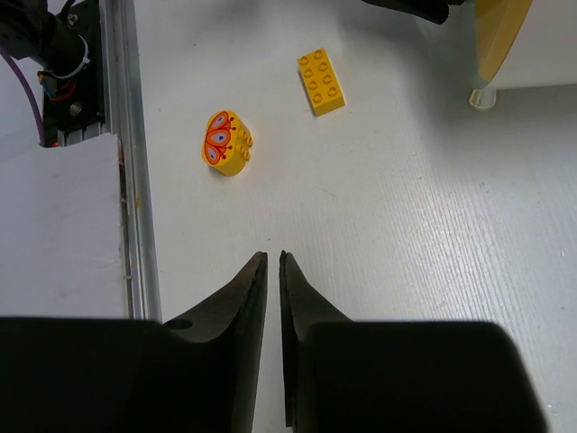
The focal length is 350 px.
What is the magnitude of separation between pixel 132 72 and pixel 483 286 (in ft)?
1.595

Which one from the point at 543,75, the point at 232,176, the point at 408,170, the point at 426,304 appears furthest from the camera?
the point at 232,176

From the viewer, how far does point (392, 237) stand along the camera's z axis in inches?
12.91

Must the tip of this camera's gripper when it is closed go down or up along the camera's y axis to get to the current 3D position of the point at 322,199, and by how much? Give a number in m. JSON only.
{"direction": "up", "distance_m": 0.039}

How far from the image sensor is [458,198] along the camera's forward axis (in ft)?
1.046

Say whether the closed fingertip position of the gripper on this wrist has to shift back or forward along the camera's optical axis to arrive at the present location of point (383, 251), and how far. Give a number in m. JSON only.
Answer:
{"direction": "forward", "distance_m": 0.178}

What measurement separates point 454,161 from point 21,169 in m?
0.548

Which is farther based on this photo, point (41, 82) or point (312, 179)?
point (41, 82)

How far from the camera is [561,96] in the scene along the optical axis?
0.313 metres

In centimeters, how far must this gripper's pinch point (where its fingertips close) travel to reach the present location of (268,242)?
21.2

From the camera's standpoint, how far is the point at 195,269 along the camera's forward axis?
37.8 centimetres

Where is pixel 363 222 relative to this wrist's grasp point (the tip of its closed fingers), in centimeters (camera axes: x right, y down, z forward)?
(7.8, -1.6, 18.9)

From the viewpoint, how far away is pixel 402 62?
362 millimetres

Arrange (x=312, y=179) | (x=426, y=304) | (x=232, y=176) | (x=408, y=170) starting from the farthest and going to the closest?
(x=232, y=176) > (x=312, y=179) > (x=408, y=170) > (x=426, y=304)

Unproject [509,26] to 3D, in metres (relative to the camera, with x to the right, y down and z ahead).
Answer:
(0.121, -0.107, 0.191)

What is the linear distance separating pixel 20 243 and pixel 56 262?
71 millimetres

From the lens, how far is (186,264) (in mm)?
382

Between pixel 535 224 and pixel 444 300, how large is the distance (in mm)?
101

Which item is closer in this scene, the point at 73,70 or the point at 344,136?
the point at 344,136

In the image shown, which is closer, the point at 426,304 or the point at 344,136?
the point at 426,304

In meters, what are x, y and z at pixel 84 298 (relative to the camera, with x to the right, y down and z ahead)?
(-0.237, 0.088, 0.405)

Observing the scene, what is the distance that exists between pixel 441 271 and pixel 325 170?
14.5 centimetres

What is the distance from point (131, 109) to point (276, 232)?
268mm

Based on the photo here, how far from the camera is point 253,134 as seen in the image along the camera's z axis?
0.393 metres

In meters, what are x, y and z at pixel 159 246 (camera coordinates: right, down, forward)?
(-0.146, 0.028, 0.397)

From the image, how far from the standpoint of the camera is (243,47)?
423mm

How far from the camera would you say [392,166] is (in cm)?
34.2
